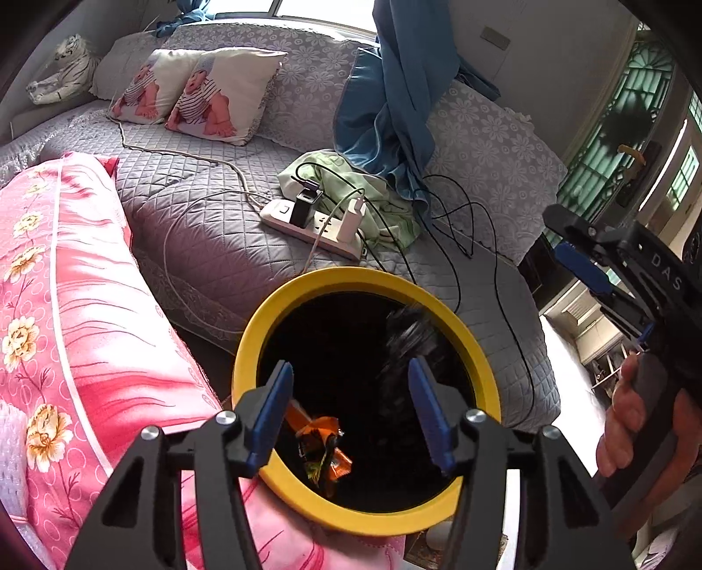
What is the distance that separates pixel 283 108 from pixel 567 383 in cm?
205.4

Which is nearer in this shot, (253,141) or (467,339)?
(467,339)

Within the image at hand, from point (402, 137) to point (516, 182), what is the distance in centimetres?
42.1

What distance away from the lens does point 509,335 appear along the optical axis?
1.732 ft

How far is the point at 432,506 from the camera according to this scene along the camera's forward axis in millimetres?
167

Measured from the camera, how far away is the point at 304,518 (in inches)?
5.80

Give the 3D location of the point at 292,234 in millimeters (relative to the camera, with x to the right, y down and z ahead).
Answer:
(-104, -113, 465)

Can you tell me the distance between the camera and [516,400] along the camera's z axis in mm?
421

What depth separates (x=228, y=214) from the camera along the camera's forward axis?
0.44m

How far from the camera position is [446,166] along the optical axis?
74.9 cm

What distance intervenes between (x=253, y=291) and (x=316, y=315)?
0.18 m

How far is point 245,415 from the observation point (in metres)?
0.08

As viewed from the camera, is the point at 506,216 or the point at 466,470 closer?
the point at 466,470

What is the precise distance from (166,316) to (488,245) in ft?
3.21

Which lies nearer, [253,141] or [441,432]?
[441,432]

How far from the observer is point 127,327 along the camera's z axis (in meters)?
0.16

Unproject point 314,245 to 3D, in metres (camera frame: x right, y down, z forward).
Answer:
(-0.064, -0.092, 0.461)

